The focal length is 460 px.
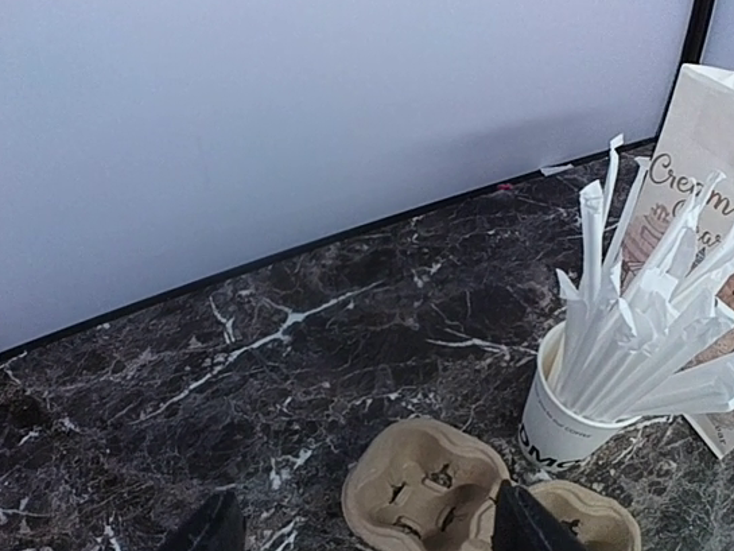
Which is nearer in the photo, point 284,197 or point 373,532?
point 373,532

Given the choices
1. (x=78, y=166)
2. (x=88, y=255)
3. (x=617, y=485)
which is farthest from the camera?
(x=88, y=255)

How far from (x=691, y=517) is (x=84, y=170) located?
2.061 feet

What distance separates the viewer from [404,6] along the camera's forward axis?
41.4cm

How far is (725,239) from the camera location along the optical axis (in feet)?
0.705

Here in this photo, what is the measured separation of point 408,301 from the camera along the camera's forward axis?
0.472 metres

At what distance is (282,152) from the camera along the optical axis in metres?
0.466

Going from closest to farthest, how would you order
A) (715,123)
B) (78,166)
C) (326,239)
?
(715,123), (78,166), (326,239)

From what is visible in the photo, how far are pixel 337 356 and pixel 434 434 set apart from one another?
135 millimetres

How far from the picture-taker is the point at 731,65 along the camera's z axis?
59.8cm

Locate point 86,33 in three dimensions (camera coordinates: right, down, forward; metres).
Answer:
(-0.234, -0.203, 0.300)

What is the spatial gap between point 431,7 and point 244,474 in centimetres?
48.1

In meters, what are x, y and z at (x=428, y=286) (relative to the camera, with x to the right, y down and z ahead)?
(0.065, 0.011, 0.485)

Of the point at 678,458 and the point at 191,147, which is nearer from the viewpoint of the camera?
the point at 678,458

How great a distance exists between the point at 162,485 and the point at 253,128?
0.341 metres

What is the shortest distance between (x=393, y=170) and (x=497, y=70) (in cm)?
18.2

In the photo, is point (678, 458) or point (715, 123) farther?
point (678, 458)

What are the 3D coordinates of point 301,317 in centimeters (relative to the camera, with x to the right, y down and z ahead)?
(-6.6, 4.2, 45.8)

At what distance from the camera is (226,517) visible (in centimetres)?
7.9

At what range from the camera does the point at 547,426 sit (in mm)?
290

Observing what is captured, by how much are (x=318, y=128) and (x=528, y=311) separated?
0.948 feet

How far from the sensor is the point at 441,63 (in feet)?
1.568

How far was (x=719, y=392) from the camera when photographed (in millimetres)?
170
